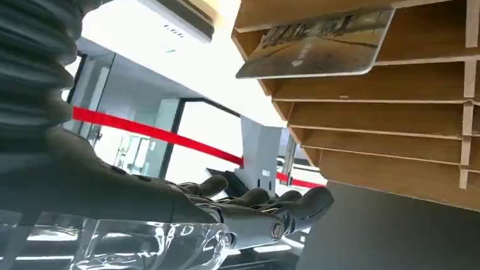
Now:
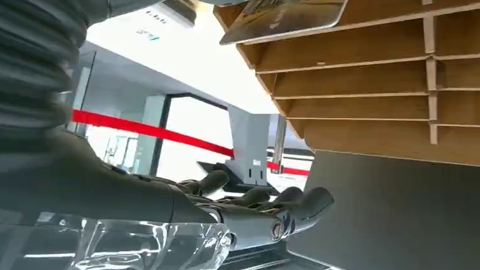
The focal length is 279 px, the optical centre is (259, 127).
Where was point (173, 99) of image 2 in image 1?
[186, 103]
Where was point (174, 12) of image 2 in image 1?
[191, 26]
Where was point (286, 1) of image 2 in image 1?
[312, 34]
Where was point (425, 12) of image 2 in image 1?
[467, 56]
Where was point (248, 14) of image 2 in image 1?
[269, 45]
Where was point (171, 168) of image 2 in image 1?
[180, 172]
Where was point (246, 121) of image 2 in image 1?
[258, 132]
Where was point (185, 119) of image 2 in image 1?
[197, 124]
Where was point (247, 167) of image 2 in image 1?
[256, 177]
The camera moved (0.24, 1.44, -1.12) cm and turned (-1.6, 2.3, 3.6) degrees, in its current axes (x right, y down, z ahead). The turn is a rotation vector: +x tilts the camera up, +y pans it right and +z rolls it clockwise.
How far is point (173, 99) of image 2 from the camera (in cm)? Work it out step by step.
Same point in image 1: (186, 103)
Lens distortion: small
With the camera's turn undone = (186, 103) rotated by (1.6, -2.3, -3.6) degrees = (172, 100)
Disparity in x = 172 - 173 = -1 px, too small to triangulate
Estimated depth: about 385.1 cm
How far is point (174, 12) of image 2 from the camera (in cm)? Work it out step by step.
Same point in image 1: (191, 26)
Lens distortion: small
With the camera's turn undone = (191, 26) rotated by (1.6, -2.3, -3.6) degrees = (172, 21)
Disparity in y = 21 - 12 = 9 px, too small to triangulate
Estimated depth: about 28.6 cm
